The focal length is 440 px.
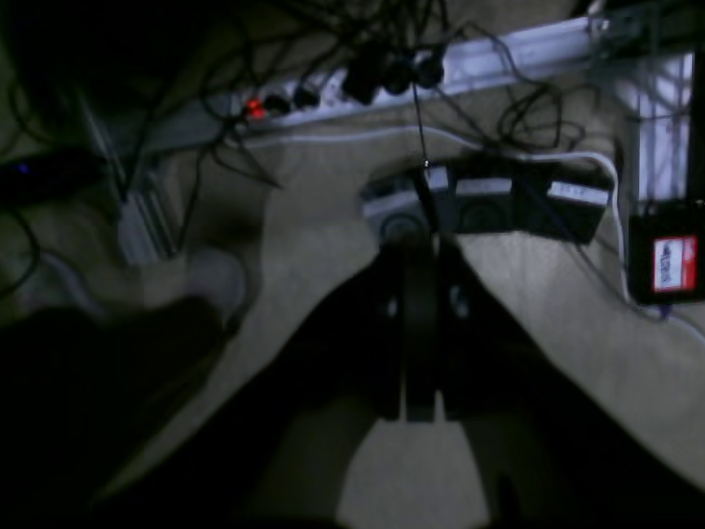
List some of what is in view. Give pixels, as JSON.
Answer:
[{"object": "power strip", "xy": [330, 89]}, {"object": "red-labelled black box", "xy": [672, 258]}]

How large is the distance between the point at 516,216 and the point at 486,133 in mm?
58

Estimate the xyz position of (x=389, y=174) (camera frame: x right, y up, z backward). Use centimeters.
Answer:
(2.6, 6.2, -30.4)

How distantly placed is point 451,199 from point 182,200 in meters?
0.208

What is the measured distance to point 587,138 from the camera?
26.2 centimetres

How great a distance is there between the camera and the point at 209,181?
0.350 m

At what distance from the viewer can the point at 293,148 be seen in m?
0.319

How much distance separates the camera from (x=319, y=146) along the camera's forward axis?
0.312 meters

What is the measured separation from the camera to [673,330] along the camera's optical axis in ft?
1.000

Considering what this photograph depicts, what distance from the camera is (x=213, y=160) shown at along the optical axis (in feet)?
1.123

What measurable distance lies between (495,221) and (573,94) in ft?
0.296

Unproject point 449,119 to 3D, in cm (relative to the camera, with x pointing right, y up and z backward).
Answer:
(6.4, 9.5, -28.4)

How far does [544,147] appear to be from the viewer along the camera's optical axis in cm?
27.3

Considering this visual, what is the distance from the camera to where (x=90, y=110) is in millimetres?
316

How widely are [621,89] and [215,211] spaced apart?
0.295m
